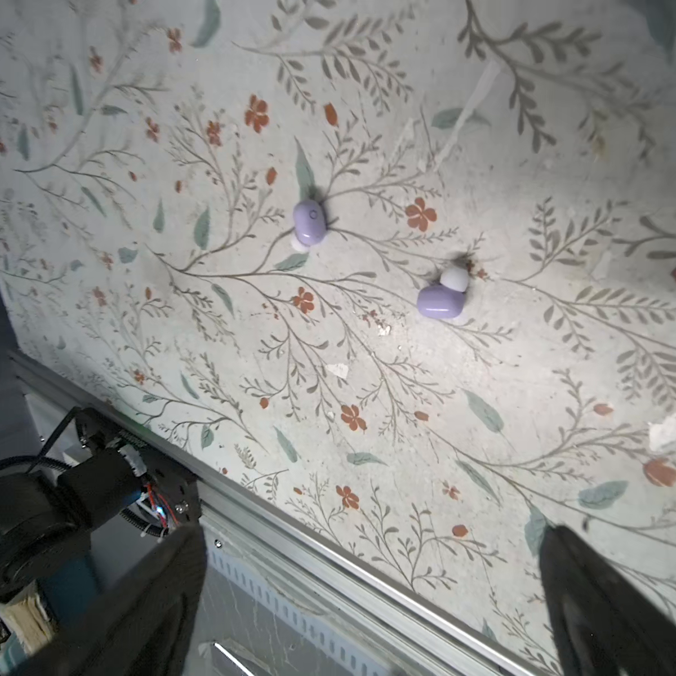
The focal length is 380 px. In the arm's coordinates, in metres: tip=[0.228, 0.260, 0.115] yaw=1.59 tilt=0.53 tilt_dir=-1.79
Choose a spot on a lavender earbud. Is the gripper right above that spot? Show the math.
Lavender earbud: at (440, 301)
Spot straight below the gripper: (490, 376)
Offset right in the image ≈ -0.021 m
Offset up in the image ≈ 0.034 m
Image right, in the arm's axes = (cos(yaw), sin(yaw)) = (cos(1.59), sin(1.59)) = (-0.019, 1.000)
Image up, in the arm's axes = (-sin(yaw), cos(yaw)) = (-1.000, -0.019)
Move = offset right × image right + offset up × image up = -0.021 × (-0.019, 1.000) + 0.034 × (-1.000, -0.019) = (-0.034, -0.022) m
Target = tip + move = (0.228, 0.260) + (-0.034, -0.022) = (0.194, 0.238) m
Distance to move = √((-0.034)² + (-0.022)²) = 0.040 m
Lined up (within 0.02 m)? 0.040 ≥ 0.02, so no
